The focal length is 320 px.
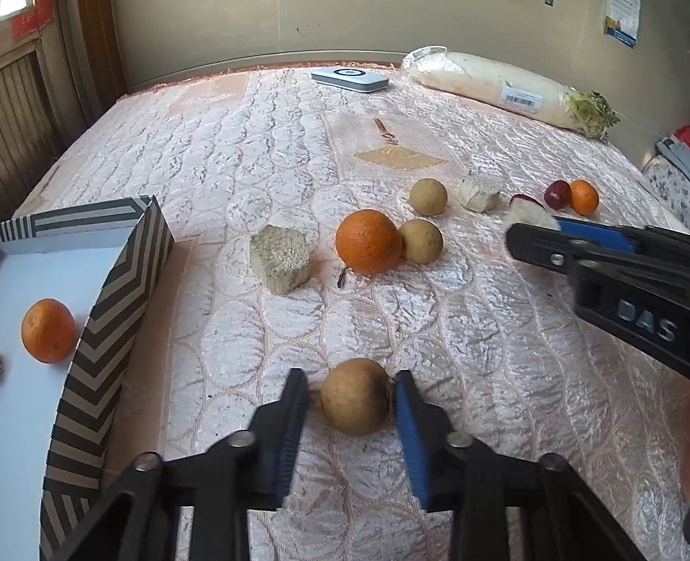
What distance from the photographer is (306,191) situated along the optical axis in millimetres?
208

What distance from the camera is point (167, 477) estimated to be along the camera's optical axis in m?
0.06

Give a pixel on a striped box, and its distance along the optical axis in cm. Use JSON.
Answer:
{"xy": [107, 322], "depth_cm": 10.7}

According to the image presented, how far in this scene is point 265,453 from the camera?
73 millimetres

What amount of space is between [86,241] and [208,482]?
195mm

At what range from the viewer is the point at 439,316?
5.91 inches

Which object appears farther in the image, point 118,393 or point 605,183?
point 605,183

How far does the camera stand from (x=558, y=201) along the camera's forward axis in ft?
0.70

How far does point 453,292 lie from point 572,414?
8.9 cm

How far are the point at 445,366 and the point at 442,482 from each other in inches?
2.87

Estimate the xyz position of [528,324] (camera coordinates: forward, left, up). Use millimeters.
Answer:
(148, -97, -22)

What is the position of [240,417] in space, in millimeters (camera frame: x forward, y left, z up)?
(115, 42, -54)

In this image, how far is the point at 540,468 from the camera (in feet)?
0.20

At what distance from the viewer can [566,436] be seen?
10.9 cm

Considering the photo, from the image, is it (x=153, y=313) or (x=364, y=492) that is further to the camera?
(x=153, y=313)

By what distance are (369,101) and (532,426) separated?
35.5 cm

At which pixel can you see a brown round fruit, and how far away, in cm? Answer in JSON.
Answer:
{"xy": [355, 396], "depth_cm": 10.4}

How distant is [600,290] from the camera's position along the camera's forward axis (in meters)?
0.07

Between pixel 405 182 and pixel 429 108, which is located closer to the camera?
pixel 405 182
